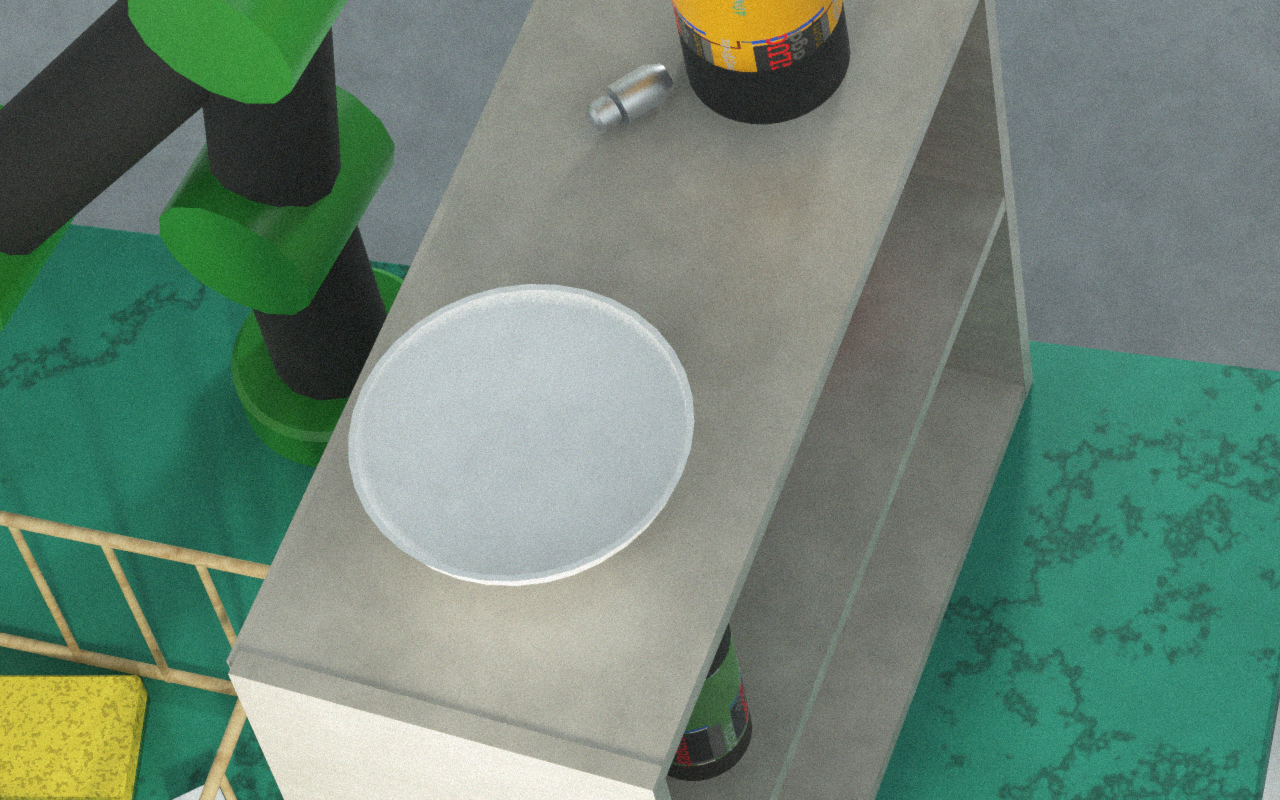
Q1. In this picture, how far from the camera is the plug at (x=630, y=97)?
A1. Somewhere near 192 cm.

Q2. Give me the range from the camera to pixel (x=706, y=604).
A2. I'd estimate 180 cm.

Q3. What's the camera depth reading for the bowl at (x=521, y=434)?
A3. About 185 cm from the camera.

